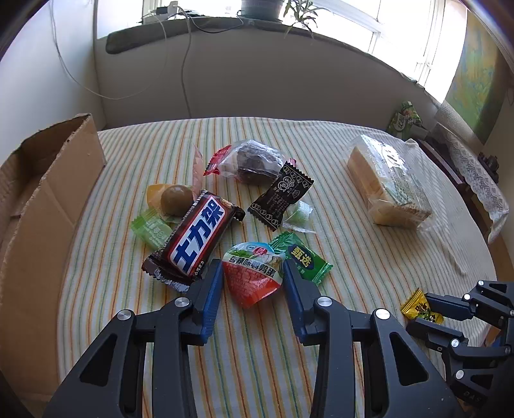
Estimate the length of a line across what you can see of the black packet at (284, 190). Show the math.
True size ≈ 5.0 cm
Endpoints: (261, 221), (300, 171)
Size in pixels = √((300 - 261)² + (221 - 171)²) = 63 px
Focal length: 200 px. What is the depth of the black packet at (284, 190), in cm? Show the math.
Distance from the camera = focal length · true size / size in pixels = 200 · 5.0 / 63 = 15.9 cm
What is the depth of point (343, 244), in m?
0.15
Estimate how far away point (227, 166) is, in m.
0.16
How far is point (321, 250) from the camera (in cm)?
14.3
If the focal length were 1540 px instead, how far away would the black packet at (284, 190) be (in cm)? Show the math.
Distance from the camera = focal length · true size / size in pixels = 1540 · 5.0 / 63 = 122.2 cm
